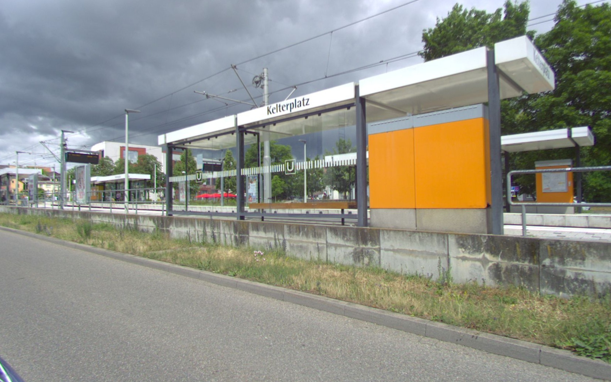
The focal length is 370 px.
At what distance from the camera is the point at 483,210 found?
18.4ft

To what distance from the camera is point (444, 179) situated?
6.01m

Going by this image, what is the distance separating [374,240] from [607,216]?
9894 millimetres

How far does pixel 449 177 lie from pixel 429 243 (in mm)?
1080

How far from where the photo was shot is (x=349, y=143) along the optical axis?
48.6 meters

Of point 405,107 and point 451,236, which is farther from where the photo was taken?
point 405,107

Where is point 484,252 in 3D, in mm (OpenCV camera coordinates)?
(2605, 866, 5463)

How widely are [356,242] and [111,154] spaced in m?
82.8

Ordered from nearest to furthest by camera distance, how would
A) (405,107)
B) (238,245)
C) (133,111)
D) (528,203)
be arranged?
1. (528,203)
2. (405,107)
3. (238,245)
4. (133,111)

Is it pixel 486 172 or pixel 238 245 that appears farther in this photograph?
pixel 238 245

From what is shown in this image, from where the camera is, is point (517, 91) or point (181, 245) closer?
point (517, 91)

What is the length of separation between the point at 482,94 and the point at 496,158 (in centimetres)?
221

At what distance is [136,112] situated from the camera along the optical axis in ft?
47.4

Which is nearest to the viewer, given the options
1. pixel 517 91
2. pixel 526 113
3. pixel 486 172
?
pixel 486 172

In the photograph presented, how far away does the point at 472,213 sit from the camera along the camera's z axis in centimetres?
571

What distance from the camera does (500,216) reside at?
539cm

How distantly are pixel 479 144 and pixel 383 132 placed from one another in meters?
1.66

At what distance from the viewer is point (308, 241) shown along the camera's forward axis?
25.2ft

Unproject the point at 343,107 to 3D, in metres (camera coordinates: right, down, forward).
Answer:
(0.73, -1.58, 7.21)

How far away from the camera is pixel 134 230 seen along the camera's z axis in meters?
12.6

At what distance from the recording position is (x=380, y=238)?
259 inches

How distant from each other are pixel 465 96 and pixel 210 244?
7041 millimetres

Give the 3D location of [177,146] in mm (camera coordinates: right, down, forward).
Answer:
(-4046, -1355, 11548)
